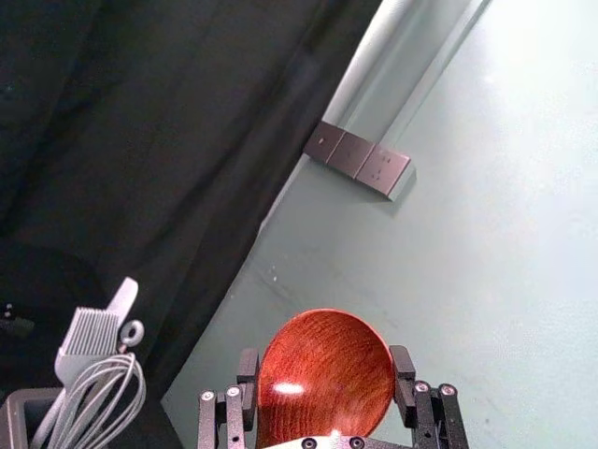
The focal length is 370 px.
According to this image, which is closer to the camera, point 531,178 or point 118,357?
point 118,357

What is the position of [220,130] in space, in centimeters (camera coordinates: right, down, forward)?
(-17.6, -21.3, 82.7)

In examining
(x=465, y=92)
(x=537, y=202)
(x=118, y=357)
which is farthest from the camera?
(x=465, y=92)

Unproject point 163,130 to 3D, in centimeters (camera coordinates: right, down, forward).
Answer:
(-28.3, -20.0, 77.2)

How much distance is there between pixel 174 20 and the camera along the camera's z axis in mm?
679

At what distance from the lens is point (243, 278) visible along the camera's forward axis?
0.949m

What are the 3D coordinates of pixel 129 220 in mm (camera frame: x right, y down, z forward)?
(-380, -12, 824)

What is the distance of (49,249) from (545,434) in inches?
37.37

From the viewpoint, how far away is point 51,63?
61.1 cm

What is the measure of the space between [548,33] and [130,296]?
81.2 centimetres

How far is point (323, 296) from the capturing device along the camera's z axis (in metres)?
0.798

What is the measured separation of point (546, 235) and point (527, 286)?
0.089m

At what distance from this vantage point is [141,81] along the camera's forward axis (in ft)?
2.330

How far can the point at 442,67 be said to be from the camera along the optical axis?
0.774 m

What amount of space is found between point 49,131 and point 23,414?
1.887ft

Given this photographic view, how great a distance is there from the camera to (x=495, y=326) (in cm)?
59.9

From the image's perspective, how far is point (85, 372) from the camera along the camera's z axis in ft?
0.823

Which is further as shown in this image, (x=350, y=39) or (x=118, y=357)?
(x=350, y=39)

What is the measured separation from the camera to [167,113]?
0.760m

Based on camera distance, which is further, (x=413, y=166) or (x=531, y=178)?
(x=413, y=166)

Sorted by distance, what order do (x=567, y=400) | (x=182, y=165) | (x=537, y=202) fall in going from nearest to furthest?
(x=567, y=400) < (x=537, y=202) < (x=182, y=165)

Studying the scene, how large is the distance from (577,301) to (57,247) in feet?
3.159

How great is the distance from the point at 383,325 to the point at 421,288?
0.103m
